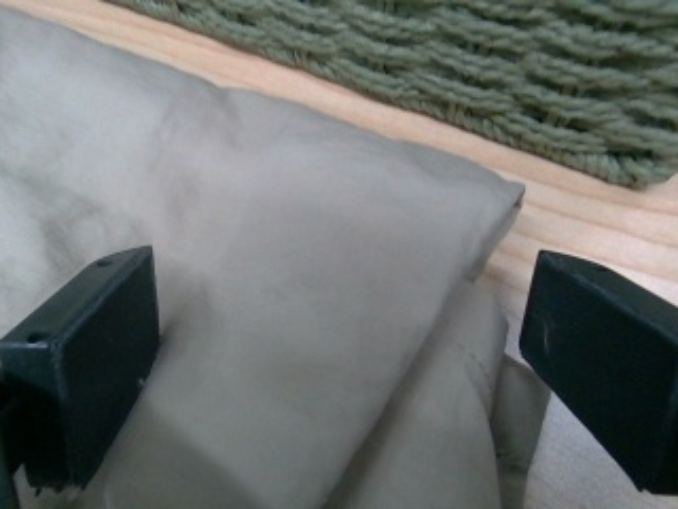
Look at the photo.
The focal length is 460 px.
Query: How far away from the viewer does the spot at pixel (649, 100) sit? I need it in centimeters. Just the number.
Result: 11.6
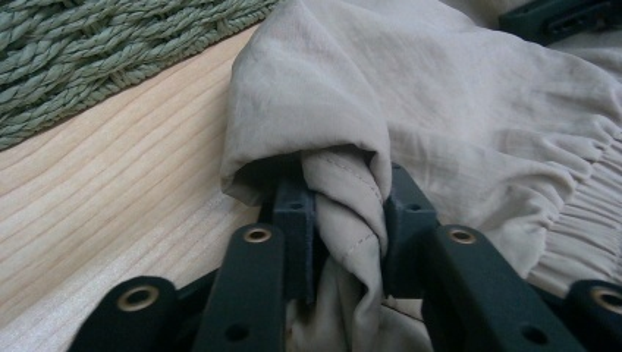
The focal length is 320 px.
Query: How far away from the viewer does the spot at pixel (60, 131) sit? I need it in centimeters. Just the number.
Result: 10.9
